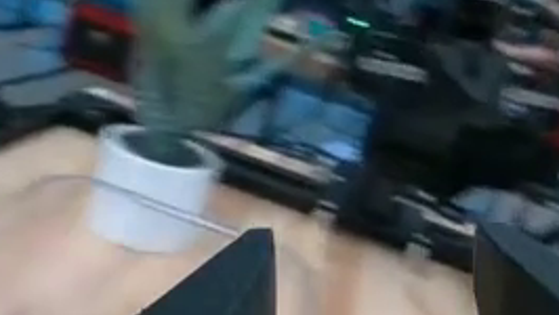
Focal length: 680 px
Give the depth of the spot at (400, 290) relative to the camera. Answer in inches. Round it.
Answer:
25 in
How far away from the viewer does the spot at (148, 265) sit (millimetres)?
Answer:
534 mm
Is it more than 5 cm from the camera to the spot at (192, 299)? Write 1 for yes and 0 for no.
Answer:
1
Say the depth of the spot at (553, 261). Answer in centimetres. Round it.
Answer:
9 cm
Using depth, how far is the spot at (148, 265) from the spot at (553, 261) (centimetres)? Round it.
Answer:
47 cm
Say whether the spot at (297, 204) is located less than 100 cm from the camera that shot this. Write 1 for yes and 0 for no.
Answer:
1
